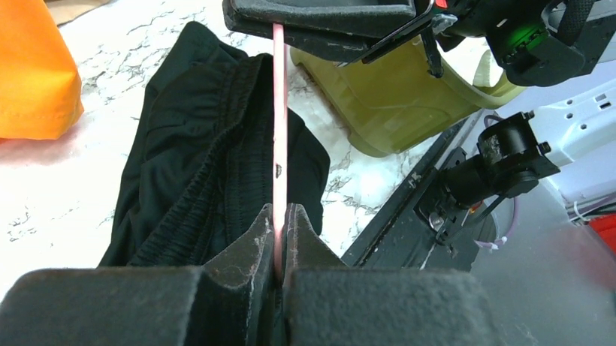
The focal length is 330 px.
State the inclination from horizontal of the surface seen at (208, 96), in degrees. 28
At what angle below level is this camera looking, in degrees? 50
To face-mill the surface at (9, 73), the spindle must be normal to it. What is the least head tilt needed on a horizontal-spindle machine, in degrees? 25
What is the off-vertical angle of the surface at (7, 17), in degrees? 3
